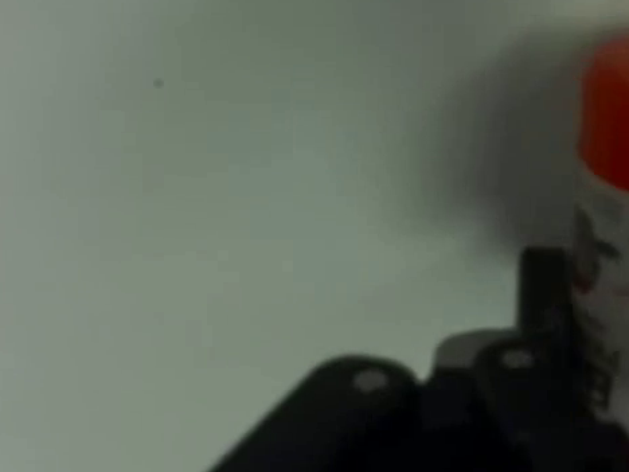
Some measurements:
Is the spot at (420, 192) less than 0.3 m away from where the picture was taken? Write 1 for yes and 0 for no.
1
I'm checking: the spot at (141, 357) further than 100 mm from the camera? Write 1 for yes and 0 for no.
1
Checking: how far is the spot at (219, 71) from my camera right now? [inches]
6.6 in
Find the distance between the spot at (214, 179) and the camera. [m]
0.179 m
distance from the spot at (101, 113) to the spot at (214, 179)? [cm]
2.2 cm
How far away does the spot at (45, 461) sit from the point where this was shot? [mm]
226 mm
